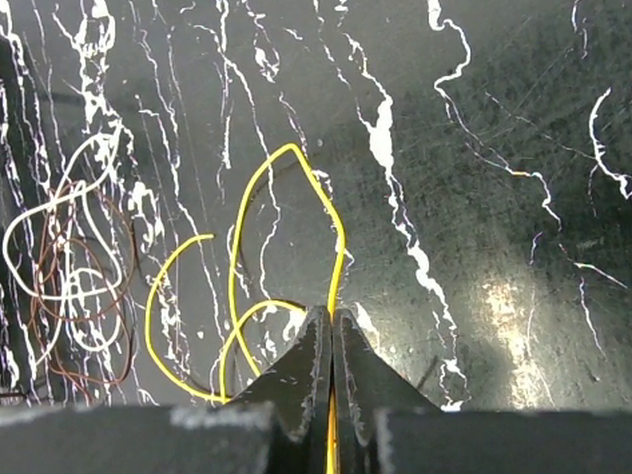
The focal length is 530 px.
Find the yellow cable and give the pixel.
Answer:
[242,212]

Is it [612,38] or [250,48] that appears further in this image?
[250,48]

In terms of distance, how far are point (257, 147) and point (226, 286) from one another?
0.262 ft

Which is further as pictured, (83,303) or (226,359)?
(83,303)

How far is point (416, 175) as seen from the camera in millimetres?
210

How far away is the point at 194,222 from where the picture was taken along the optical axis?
0.308 metres

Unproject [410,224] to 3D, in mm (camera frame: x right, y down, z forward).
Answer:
(39, -5, 213)

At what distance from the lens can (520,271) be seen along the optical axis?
0.185m

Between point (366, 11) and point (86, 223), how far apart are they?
0.897 ft

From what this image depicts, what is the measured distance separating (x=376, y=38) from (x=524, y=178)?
8.6 cm

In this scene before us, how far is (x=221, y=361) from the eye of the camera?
0.301m

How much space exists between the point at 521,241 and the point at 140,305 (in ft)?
0.855

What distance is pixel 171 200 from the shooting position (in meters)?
0.321

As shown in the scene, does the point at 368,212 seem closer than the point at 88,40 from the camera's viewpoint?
Yes

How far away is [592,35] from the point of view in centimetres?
16.3

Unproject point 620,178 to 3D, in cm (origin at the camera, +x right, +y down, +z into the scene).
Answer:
(9.6, -1.9, 16.1)

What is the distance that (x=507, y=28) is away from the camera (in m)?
0.181

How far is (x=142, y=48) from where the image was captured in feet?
1.078
